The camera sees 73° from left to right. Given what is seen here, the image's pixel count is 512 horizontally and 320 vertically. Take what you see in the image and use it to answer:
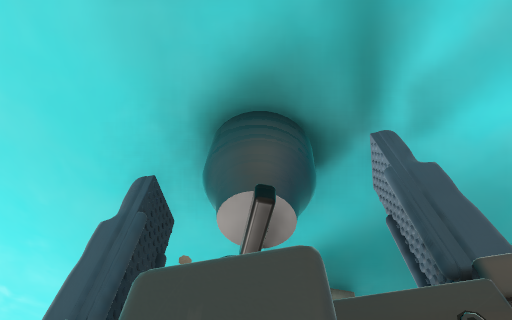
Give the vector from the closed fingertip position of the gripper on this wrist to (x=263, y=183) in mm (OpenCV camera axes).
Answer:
(-1, 0, -26)

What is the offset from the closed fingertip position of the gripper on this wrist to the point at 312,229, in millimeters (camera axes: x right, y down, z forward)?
(29, 32, 46)

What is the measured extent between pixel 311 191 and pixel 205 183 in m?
0.05

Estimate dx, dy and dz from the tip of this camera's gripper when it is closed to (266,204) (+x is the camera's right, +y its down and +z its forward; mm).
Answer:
(0, 7, -36)

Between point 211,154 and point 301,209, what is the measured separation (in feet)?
0.15

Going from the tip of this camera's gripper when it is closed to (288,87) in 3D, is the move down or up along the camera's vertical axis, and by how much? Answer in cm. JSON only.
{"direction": "up", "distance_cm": 4.1}

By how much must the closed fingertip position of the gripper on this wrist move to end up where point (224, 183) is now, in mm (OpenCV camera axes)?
(-17, 0, -18)

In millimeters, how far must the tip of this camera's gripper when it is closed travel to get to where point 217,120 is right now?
37

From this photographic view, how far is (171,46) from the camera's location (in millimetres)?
146

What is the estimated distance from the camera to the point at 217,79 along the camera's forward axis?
0.504 feet

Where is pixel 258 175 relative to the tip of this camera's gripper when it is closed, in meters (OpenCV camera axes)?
(-0.003, -0.003, -0.023)

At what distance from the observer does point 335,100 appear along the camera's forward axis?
157mm

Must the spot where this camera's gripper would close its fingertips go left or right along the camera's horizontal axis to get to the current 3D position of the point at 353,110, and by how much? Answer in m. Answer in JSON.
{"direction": "right", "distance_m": 0.041}

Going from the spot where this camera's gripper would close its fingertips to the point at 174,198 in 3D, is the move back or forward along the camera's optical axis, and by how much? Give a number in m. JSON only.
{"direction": "forward", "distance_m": 0.037}

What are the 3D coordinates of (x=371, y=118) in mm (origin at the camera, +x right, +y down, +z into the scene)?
(54, -19, 161)

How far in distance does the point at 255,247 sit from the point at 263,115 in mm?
59

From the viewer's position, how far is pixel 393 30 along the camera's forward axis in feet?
0.45

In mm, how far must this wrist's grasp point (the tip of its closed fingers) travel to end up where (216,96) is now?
44

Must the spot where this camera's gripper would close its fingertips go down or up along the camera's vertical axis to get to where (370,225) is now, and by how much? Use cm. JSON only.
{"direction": "down", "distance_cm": 2.9}

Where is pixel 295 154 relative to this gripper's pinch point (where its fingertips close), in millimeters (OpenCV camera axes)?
(12, -11, -14)
